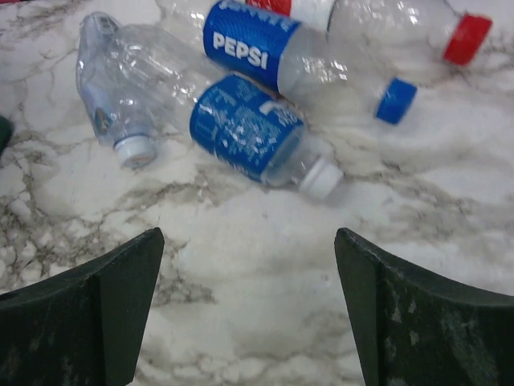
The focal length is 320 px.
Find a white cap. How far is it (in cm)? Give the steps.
Location: (324, 176)
Edge pixels: (310, 195), (333, 165)
Apparent size = sqrt((333 - 310)^2 + (195 - 165)^2) = 38 px
Actual size: about 2.7 cm
Depth = focal length * actual size / apparent size = 320 * 2.7 / 38 = 22.7 cm
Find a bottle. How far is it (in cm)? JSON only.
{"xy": [120, 120], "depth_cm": 28.5}
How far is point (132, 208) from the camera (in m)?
0.304
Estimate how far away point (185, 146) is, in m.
0.303
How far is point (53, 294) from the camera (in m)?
0.077
